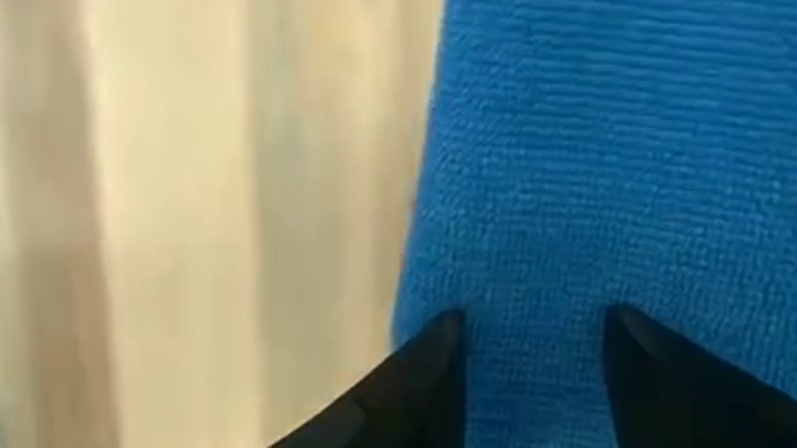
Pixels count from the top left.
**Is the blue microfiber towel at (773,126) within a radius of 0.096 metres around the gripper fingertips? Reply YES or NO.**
YES.

